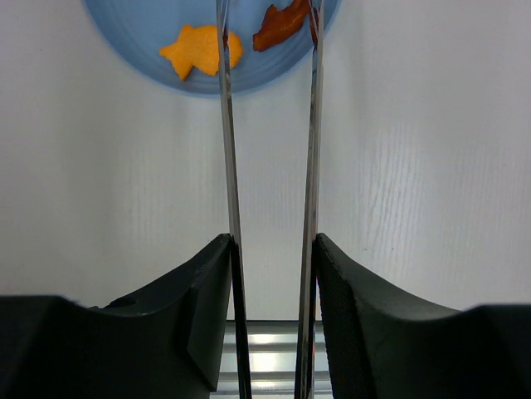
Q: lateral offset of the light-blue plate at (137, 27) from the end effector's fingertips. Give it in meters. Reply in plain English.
To be in line with the light-blue plate at (137, 27), the fingertips should slide 0.107 m to the left.
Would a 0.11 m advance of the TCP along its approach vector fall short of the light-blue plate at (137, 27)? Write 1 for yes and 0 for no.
1
